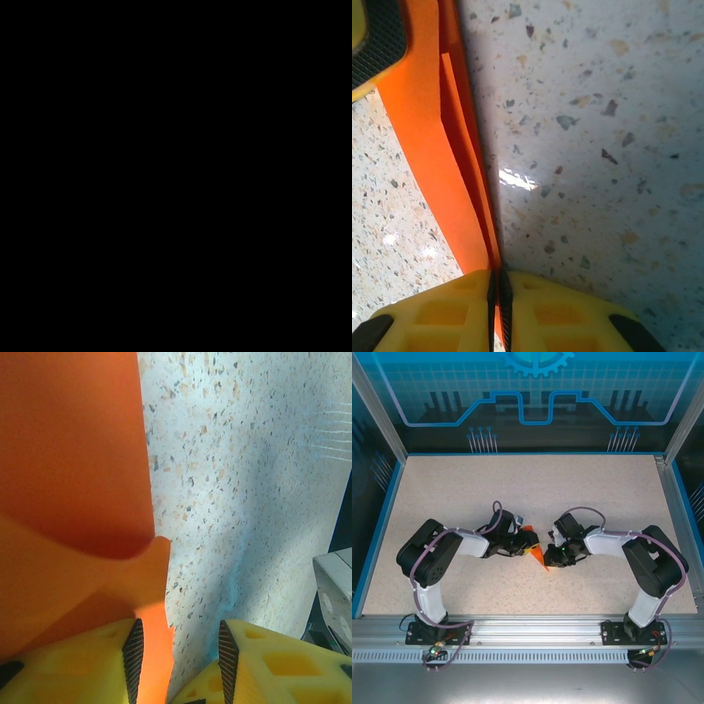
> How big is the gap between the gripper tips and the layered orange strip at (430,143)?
4.9 cm.
